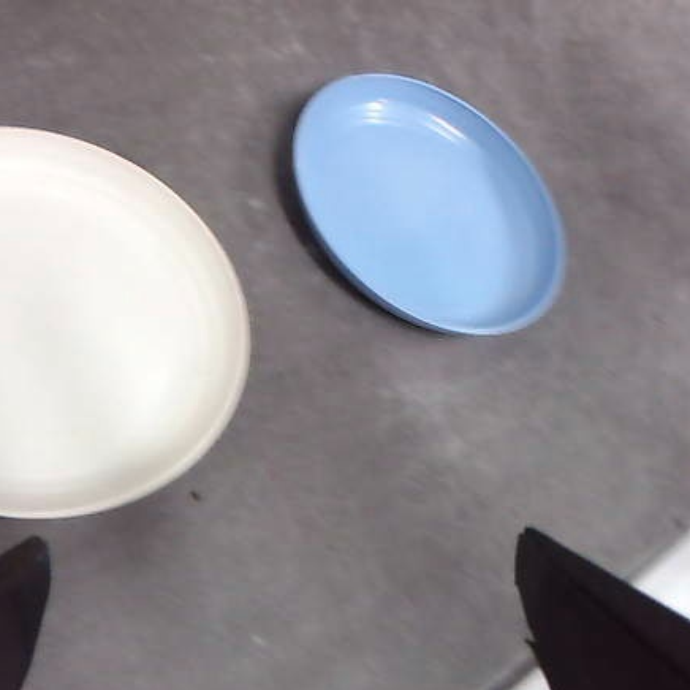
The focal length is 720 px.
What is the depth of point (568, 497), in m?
0.443
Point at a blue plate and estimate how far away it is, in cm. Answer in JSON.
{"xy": [429, 209], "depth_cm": 49.5}
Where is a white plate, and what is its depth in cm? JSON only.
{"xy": [15, 320], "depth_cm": 35.1}
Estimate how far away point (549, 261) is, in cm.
49.8
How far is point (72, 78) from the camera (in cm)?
42.8
